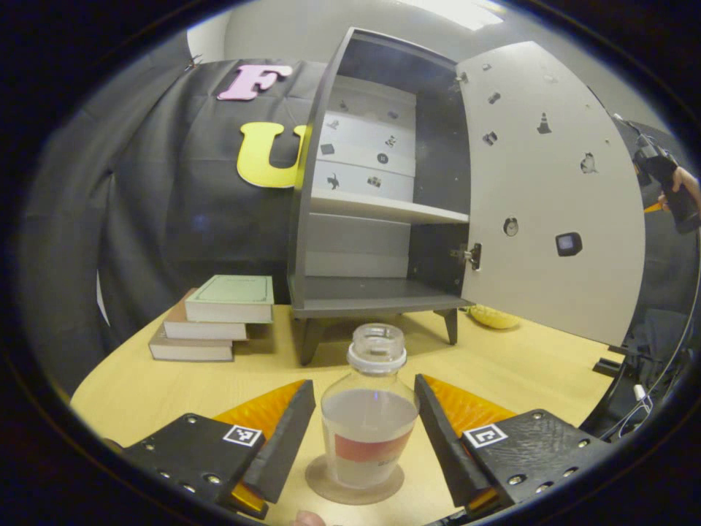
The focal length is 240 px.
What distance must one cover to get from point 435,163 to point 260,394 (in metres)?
0.760

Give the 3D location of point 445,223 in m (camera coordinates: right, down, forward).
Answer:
(0.244, -0.116, 0.563)

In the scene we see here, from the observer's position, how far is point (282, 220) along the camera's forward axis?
0.766 meters

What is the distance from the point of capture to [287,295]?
80.1 cm

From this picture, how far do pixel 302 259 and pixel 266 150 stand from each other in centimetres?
62.8

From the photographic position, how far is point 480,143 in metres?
0.422

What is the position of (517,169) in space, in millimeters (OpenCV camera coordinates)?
(321, -210, 335)

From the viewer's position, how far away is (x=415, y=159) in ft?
2.333

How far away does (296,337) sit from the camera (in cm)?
52.4

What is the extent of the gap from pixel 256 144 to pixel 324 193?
0.579 meters

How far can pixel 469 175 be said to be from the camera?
475mm

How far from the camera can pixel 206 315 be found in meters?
0.358

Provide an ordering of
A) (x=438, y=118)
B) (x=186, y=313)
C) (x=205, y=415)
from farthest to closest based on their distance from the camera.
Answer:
1. (x=438, y=118)
2. (x=186, y=313)
3. (x=205, y=415)

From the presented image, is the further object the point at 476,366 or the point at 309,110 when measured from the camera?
the point at 309,110

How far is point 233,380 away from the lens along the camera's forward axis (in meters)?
0.311

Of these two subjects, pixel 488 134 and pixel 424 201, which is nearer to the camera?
pixel 488 134

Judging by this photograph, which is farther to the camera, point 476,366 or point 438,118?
point 438,118

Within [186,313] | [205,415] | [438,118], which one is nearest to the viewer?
[205,415]

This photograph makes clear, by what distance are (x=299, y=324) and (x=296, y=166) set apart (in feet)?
1.980

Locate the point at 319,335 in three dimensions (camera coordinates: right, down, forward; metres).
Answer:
(-0.058, 0.150, 0.404)

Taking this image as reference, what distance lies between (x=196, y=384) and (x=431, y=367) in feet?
1.457

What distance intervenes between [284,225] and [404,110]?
66.4cm

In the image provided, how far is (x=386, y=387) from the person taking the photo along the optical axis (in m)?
0.112
